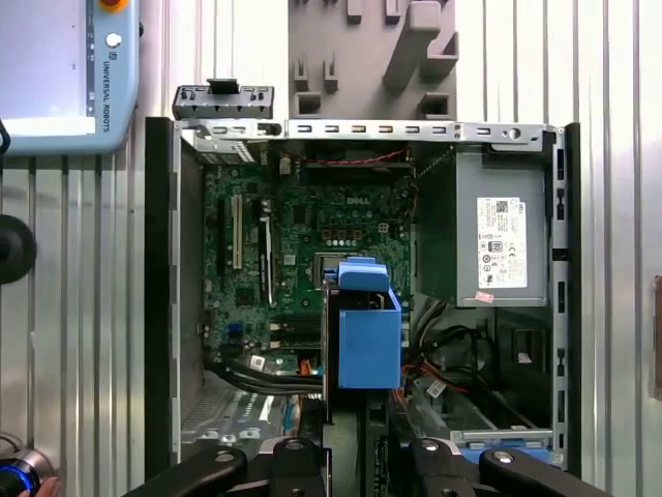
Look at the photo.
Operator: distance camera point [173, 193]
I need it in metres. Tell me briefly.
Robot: The distance from the camera to point [173, 193] is 0.331 metres.
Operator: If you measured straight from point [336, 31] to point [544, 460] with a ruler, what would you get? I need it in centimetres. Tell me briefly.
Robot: Measured in 3D, the distance from point [336, 31] to point [544, 460] is 50.2 centimetres.
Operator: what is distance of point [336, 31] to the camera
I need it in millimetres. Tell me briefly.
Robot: In this image, the depth of point [336, 31] is roughly 498 millimetres.
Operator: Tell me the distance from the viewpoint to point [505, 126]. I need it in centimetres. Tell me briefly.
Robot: From where the picture was taken, point [505, 126] is about 33.7 centimetres away.
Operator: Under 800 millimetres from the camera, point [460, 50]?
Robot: yes
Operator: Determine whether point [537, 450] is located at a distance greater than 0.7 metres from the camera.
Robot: no
